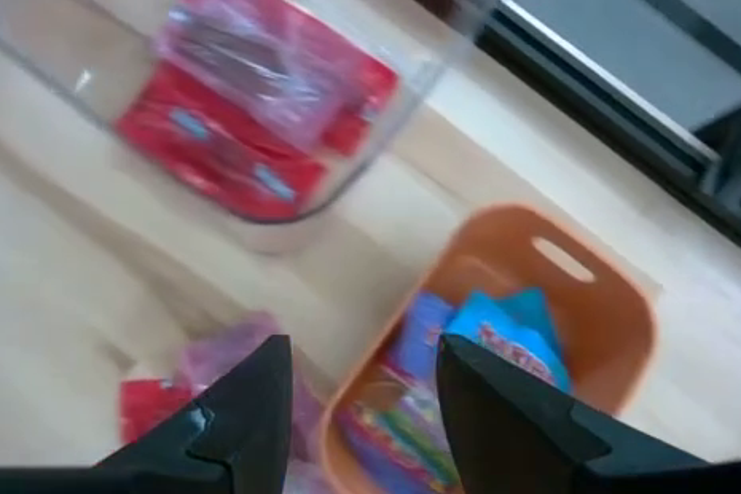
[request] Is the target, the orange bin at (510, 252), left or right of where the fingers are?
[reply] right
[request] In gripper-forward terms, how far away is the orange bin from the tips?
[reply] 16.2 centimetres
